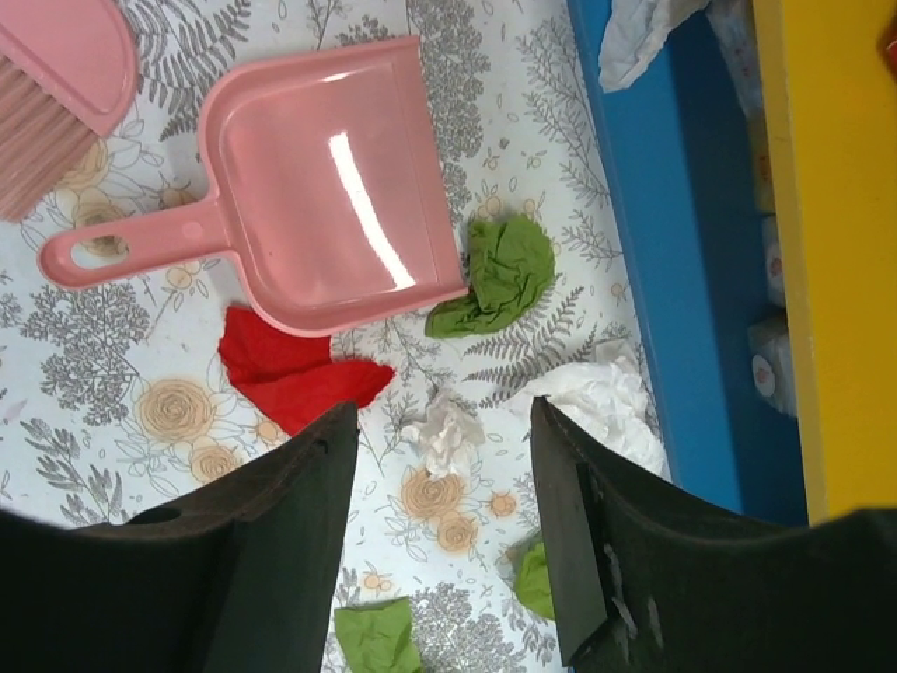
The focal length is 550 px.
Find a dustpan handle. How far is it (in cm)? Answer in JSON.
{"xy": [188, 232], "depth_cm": 26.5}
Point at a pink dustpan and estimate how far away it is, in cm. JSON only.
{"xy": [325, 206], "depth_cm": 30.8}
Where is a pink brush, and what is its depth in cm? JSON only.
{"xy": [66, 52], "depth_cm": 25.4}
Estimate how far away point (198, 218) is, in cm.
26.5
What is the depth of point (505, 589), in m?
0.42
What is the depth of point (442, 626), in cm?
41.4
